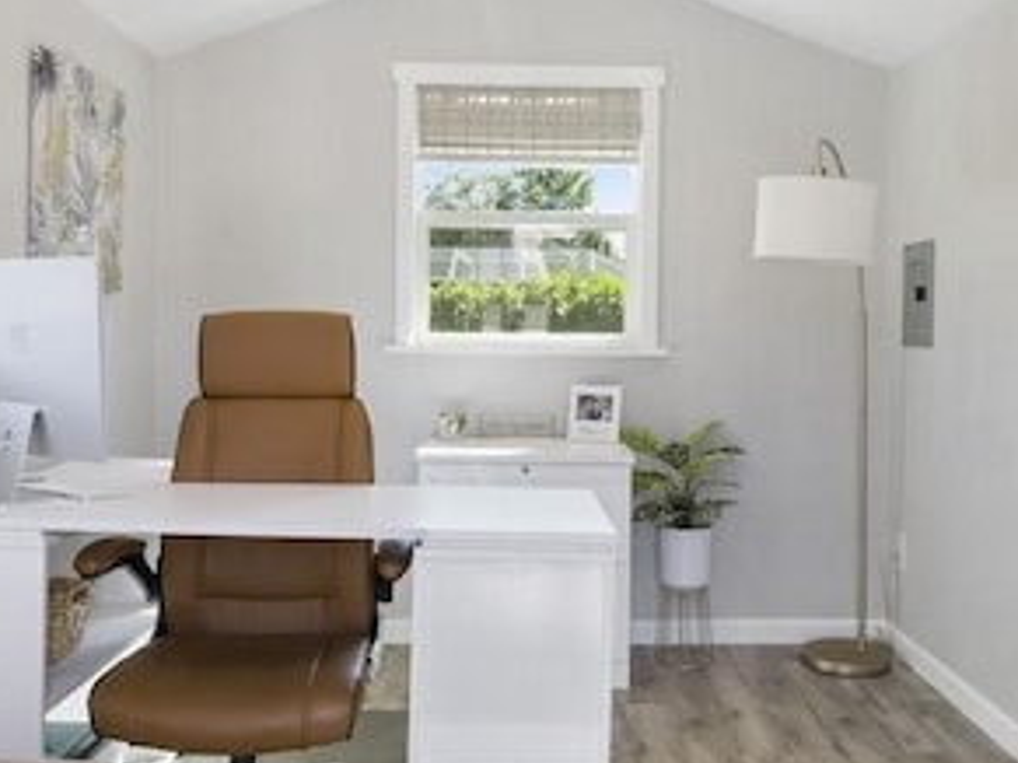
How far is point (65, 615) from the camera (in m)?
2.660
